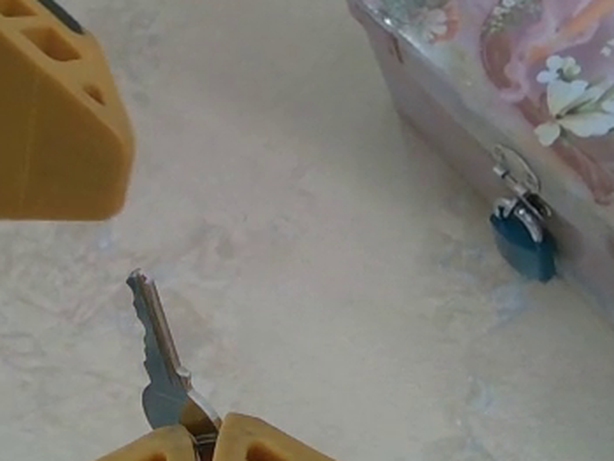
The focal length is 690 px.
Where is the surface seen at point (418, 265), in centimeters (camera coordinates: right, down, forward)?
(4.9, 1.6, 32.0)

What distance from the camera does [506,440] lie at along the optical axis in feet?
0.899

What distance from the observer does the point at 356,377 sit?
0.305m

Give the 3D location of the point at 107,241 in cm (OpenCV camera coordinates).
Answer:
(-11.6, 0.6, 39.2)

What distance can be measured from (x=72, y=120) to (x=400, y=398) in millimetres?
215

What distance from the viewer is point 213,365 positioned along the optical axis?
1.082ft

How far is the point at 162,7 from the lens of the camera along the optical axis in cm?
48.3

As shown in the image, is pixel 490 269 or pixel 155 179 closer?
pixel 490 269

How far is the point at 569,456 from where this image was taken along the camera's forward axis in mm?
265

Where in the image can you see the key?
(160, 354)

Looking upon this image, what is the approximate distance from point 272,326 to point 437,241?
8.5cm

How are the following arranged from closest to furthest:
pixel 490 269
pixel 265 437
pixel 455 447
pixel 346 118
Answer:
1. pixel 265 437
2. pixel 455 447
3. pixel 490 269
4. pixel 346 118

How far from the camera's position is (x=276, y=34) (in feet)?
1.404

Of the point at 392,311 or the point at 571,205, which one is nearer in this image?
the point at 571,205

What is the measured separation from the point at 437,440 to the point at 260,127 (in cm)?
19.6

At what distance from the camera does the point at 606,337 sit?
281mm

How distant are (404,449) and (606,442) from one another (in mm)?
71

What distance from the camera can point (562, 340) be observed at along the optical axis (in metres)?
0.286
